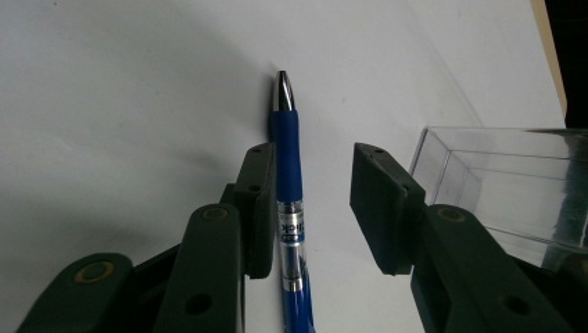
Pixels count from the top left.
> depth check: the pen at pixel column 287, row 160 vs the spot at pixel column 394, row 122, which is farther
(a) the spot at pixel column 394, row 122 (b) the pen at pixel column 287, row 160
a
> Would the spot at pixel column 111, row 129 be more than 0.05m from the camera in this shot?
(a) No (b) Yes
b
